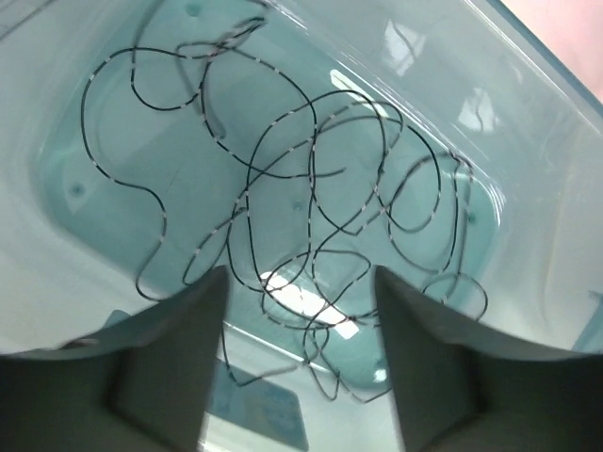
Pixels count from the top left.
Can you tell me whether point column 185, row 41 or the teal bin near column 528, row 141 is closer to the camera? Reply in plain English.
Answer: Between point column 185, row 41 and the teal bin near column 528, row 141, the one that comes first in depth is point column 185, row 41.
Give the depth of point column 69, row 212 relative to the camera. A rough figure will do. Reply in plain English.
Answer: From the viewpoint of this photo, point column 69, row 212 is 223 mm away.
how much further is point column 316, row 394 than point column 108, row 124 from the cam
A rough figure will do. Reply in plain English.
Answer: The depth of point column 316, row 394 exceeds that of point column 108, row 124 by 45 mm.
